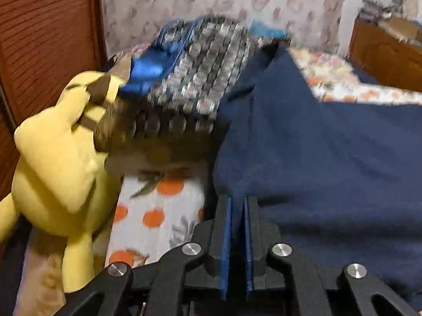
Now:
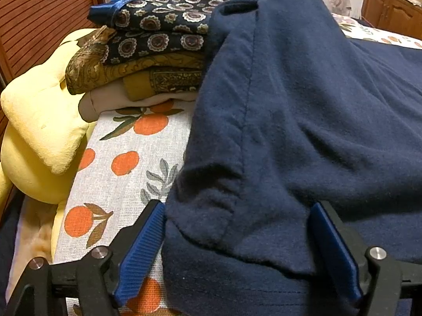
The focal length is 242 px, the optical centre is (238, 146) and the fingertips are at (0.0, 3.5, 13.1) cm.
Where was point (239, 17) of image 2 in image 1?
[239, 102]
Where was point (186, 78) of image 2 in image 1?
[198, 153]
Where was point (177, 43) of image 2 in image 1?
[193, 127]
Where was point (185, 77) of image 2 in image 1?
[197, 152]
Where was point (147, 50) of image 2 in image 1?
[168, 131]
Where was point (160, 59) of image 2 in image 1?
[178, 138]
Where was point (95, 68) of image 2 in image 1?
[123, 138]
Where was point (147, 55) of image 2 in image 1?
[168, 135]
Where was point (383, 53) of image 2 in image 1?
[358, 115]
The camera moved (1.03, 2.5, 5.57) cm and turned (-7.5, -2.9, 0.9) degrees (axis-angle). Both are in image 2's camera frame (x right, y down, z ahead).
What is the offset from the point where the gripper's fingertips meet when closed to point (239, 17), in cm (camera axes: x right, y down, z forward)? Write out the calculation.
In image 1: (239, 102)
Lens distortion: too large to triangulate
Estimated depth ≈ 14.5 cm
Right of the camera ≈ 0.0 cm
Down from the camera ≈ -8.6 cm
From the fingertips = (right, down, depth) - fingertips = (0.0, -8.6, 14.5) - (0.0, 3.5, 13.1) = (0.0, -12.1, 1.4) cm
Between the fingers? no
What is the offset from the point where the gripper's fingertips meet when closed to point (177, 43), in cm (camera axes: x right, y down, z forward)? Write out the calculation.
In image 1: (193, 127)
Lens distortion: too large to triangulate
Estimated depth ≈ 14.3 cm
Right of the camera ≈ -4.0 cm
Down from the camera ≈ -6.7 cm
From the fingertips = (right, down, depth) - fingertips = (-4.0, -6.7, 14.3) - (0.0, 3.5, 13.1) = (-4.0, -10.2, 1.2) cm
Between the fingers? no
